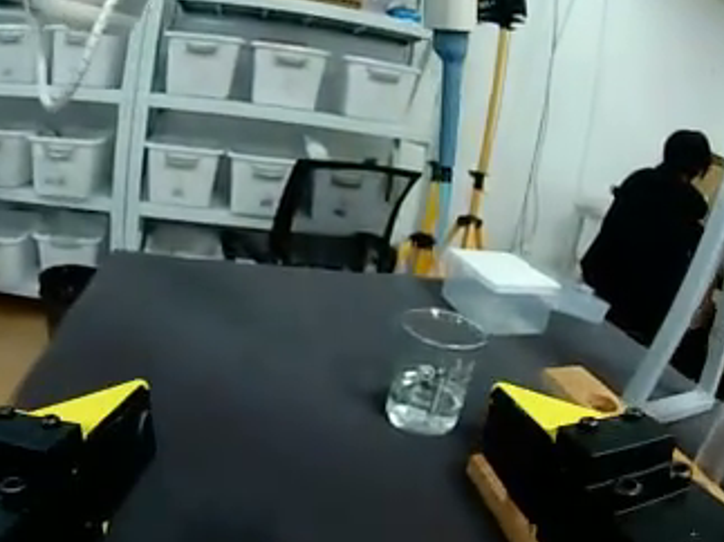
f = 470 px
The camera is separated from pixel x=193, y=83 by 1.55 meters.
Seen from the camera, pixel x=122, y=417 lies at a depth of 0.09 meters.
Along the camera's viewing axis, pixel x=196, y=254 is 1.89 meters out.
